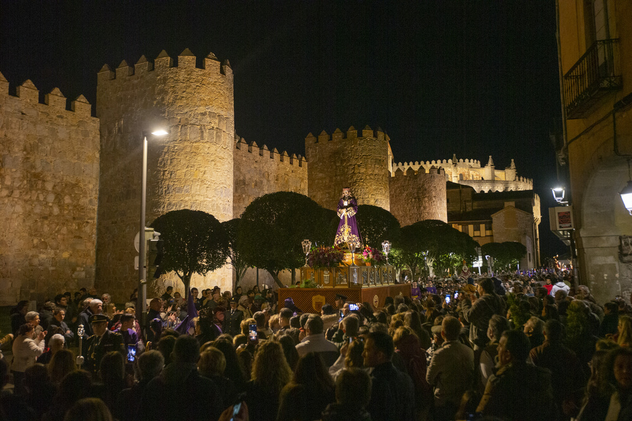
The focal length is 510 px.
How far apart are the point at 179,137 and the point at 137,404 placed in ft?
58.2

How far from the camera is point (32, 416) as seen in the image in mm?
3398

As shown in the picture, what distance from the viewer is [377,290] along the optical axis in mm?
13312

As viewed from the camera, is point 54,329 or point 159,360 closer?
point 159,360

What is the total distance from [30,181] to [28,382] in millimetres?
17634

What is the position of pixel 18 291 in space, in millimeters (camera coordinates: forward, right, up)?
(17891, -10430, -2860)

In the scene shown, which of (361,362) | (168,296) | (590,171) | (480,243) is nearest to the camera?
(361,362)

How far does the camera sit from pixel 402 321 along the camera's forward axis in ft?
19.8

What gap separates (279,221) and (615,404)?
669 inches

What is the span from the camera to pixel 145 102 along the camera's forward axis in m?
20.8

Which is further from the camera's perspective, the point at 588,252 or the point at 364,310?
the point at 588,252

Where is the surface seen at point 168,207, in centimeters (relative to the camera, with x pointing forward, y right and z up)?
(2014, -583, 10)

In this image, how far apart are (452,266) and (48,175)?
84.3ft

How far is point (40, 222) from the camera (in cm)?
1909

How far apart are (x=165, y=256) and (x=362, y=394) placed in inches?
615

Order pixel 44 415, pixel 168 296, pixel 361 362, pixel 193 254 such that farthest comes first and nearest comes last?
1. pixel 193 254
2. pixel 168 296
3. pixel 361 362
4. pixel 44 415

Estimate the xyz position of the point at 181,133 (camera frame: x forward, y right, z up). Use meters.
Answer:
(20.41, -5.40, 3.08)

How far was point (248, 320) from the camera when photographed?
18.4 ft

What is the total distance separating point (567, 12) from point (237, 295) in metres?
11.2

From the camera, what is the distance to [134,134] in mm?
20969

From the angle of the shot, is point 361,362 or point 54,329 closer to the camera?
point 361,362

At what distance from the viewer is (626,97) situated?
287 inches

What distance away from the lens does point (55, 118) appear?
20.0 m
